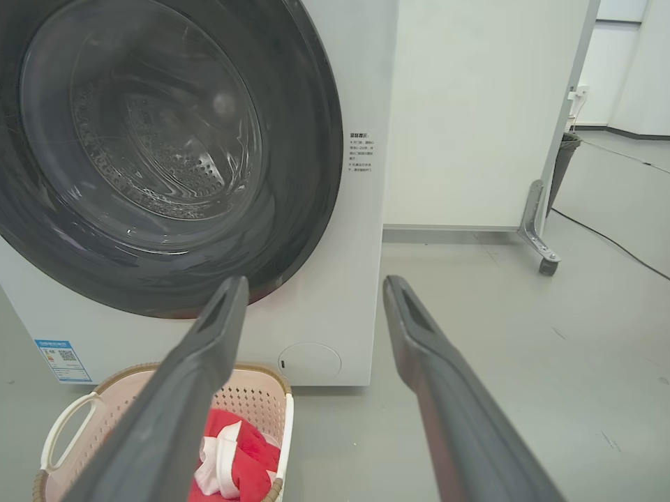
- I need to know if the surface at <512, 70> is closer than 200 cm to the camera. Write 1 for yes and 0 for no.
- 1
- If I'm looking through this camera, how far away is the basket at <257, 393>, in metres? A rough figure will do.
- about 0.51 m
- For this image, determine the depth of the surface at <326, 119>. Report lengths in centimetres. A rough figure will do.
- about 40 cm
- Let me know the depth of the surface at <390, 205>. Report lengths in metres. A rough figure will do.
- about 1.10 m
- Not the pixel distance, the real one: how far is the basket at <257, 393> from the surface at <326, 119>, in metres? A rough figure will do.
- about 0.40 m
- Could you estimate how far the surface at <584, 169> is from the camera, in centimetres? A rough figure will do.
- about 216 cm
